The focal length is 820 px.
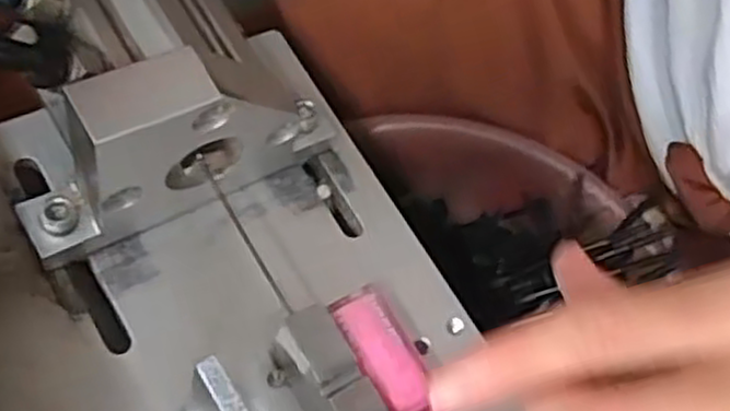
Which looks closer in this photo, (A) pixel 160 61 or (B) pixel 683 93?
(A) pixel 160 61

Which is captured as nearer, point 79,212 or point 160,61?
point 160,61

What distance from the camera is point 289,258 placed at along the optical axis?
0.945ft

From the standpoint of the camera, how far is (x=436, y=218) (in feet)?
1.877

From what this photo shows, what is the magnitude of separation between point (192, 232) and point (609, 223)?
29.2cm

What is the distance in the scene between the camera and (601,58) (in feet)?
1.566

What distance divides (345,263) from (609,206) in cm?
25.5

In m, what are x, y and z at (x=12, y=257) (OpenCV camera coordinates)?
(-0.112, 0.017, 0.265)

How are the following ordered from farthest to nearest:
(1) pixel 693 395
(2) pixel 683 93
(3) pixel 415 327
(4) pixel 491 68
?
(4) pixel 491 68
(2) pixel 683 93
(3) pixel 415 327
(1) pixel 693 395

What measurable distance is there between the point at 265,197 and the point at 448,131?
24.5cm

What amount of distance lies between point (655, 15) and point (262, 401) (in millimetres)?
286

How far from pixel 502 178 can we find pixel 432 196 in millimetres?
62

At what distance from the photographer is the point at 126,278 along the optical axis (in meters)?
0.271

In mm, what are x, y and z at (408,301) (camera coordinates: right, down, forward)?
(16, 34, 291)

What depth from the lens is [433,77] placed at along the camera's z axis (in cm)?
50.9

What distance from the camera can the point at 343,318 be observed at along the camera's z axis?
0.259m

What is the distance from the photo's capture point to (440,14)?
0.492 meters

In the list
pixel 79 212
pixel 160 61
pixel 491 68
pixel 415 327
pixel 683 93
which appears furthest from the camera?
pixel 491 68

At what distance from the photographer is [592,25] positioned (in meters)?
0.472

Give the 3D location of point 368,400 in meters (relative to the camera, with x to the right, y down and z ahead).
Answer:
(0.001, 0.058, 0.243)

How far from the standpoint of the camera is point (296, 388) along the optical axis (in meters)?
0.266

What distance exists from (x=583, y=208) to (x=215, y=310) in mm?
291

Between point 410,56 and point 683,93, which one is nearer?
point 683,93
